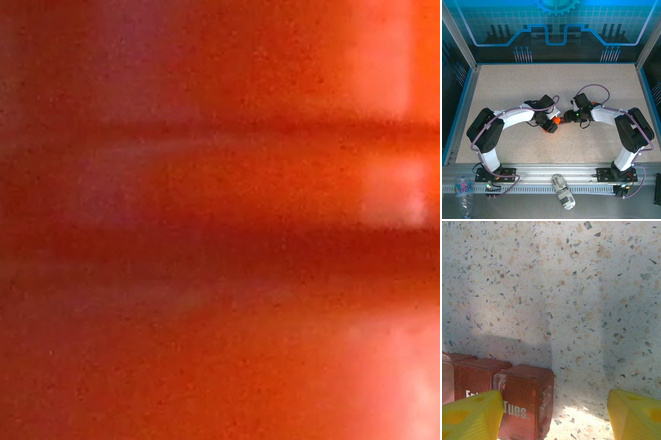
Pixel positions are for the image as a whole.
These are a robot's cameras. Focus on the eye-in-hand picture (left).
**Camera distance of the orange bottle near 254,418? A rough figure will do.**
4 centimeters

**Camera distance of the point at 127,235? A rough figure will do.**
5 centimeters

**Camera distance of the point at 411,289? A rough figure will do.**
4 centimeters

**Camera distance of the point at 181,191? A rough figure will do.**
5 centimeters

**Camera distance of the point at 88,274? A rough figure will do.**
4 centimeters

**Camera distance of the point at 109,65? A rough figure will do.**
5 centimeters

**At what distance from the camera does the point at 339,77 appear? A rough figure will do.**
5 centimeters

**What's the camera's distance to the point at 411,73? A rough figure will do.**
5 centimeters

